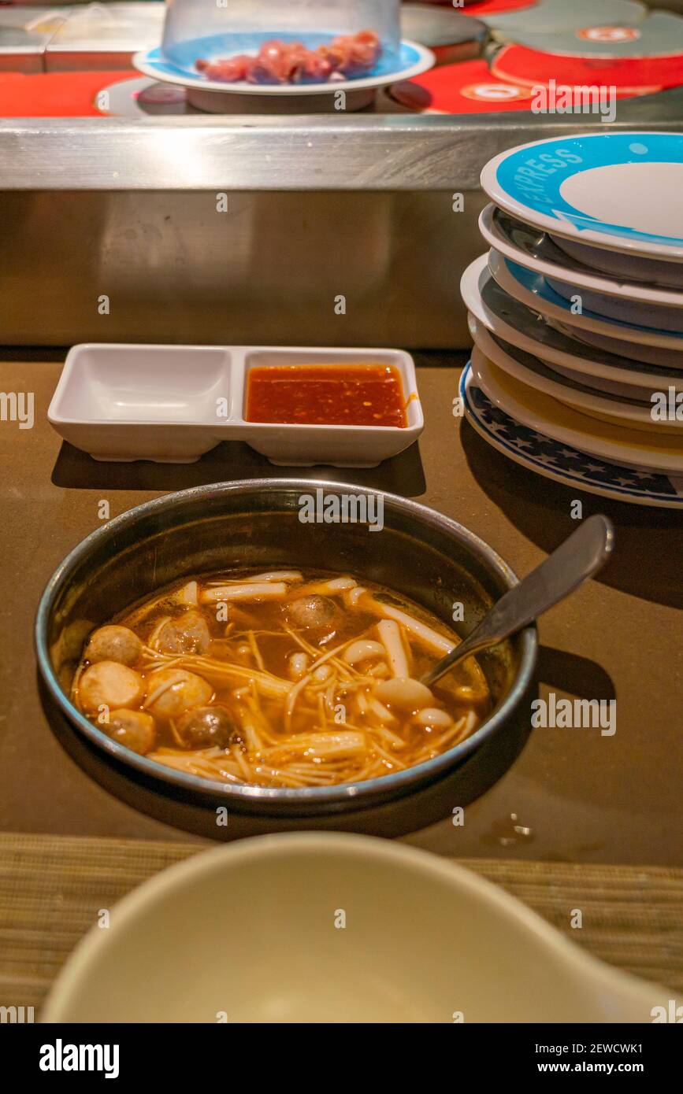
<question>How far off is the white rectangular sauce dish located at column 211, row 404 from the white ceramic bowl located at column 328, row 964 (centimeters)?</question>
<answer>25.1 centimetres</answer>
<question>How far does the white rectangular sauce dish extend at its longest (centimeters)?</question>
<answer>14.1 centimetres</answer>
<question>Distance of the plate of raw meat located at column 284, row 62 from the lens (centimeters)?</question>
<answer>59.3 centimetres</answer>
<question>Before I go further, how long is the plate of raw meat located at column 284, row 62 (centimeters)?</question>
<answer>13.8 centimetres</answer>
